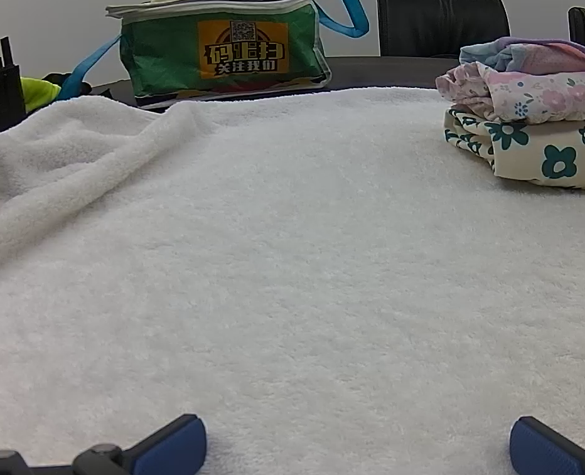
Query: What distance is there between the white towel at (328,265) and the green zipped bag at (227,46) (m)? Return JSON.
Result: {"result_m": 0.458}
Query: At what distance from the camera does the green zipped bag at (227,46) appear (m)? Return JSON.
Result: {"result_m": 0.582}
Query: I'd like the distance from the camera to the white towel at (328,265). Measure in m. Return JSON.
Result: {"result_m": 0.231}
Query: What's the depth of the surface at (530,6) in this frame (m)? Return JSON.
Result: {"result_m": 2.298}
